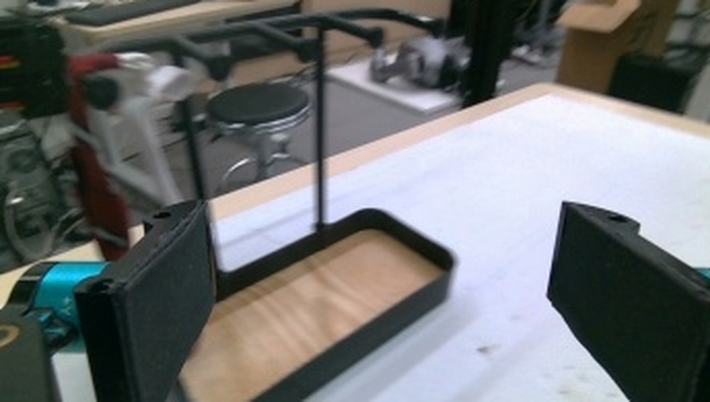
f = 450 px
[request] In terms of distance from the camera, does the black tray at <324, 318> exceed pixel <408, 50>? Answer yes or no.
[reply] No
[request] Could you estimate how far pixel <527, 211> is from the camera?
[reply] 0.432 metres
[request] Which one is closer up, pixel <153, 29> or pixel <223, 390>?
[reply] Pixel <223, 390>
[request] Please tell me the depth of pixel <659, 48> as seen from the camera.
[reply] 2.235 metres
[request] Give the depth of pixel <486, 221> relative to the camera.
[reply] 0.416 metres
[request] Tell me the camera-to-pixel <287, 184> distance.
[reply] 0.494 metres
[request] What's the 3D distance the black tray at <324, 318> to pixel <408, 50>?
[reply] 2.423 metres
